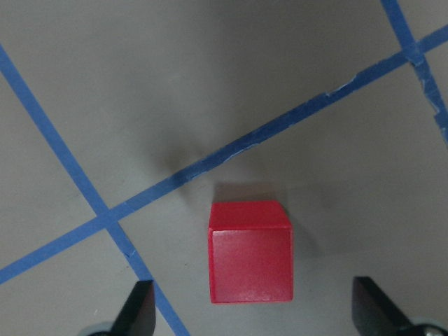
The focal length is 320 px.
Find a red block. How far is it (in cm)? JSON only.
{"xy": [249, 232], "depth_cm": 18.5}
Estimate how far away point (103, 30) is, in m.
0.209
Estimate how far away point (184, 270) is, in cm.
24.1
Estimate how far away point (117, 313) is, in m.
0.247
